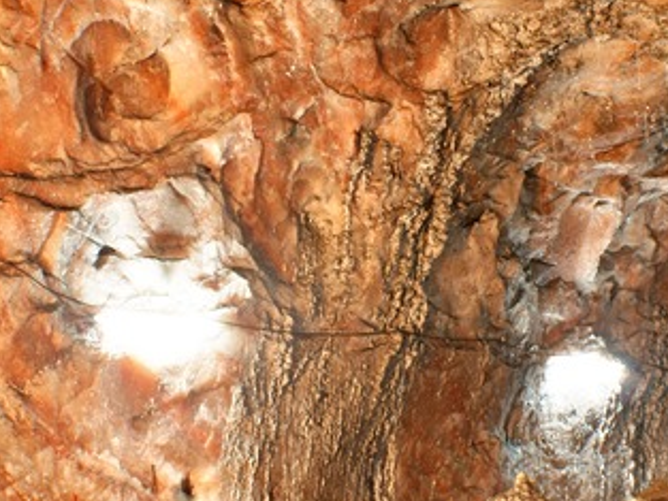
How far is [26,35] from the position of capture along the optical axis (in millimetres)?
10474

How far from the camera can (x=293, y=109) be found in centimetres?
1180

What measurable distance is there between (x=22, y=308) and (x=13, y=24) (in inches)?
87.0

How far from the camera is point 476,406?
15.0m

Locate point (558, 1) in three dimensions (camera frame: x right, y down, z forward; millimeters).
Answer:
(1980, -2206, 11666)

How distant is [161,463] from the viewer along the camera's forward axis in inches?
448

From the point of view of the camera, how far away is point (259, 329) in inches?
465

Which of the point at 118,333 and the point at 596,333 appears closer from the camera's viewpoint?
the point at 118,333

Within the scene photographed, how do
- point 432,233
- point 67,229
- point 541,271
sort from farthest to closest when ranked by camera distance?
point 541,271
point 432,233
point 67,229

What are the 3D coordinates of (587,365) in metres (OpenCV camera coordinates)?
(3.22, 1.46, 16.78)

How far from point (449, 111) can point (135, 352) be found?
12.0 ft

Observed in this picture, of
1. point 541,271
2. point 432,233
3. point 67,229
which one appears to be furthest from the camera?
point 541,271

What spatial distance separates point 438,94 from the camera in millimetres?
12271

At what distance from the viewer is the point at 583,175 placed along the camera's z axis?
1493 cm

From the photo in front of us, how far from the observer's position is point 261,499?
1189 centimetres

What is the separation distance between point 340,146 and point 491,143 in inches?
84.0

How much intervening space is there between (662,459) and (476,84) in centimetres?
759

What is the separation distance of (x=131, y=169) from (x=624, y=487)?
8.88 metres

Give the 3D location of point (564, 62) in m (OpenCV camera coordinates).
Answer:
(2.24, -1.83, 12.84)

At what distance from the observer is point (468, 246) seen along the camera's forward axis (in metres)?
14.3

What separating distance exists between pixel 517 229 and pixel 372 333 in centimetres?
286

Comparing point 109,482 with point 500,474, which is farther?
point 500,474

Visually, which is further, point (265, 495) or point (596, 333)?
point (596, 333)
